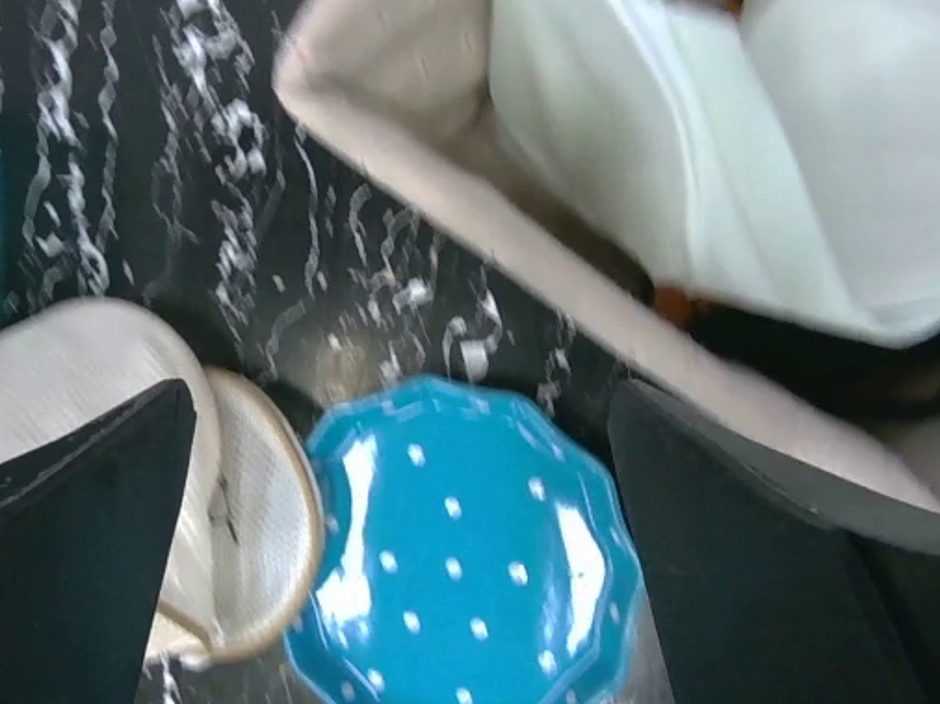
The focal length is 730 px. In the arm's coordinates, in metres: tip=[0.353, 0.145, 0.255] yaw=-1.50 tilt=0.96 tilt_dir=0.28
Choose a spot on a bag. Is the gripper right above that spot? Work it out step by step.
Bag: at (383, 60)
Going straight down, the gripper lands at: (533, 364)
Offset right in the image ≈ -0.033 m
Offset up in the image ≈ 0.111 m
Image right, in the arm's axes = (cos(yaw), sin(yaw)) = (cos(-1.50), sin(-1.50)) = (0.071, -0.997)
Image up, in the arm's axes = (-sin(yaw), cos(yaw)) = (0.997, 0.071)
Move = offset right × image right + offset up × image up = -0.033 × (0.071, -0.997) + 0.111 × (0.997, 0.071) = (0.108, 0.041) m
Goal = tip + move = (0.353, 0.145) + (0.108, 0.041) = (0.461, 0.186) m
Length of the move = √(0.108² + 0.041²) = 0.116 m
Lined up (within 0.02 m)? 0.116 ≥ 0.02, so no
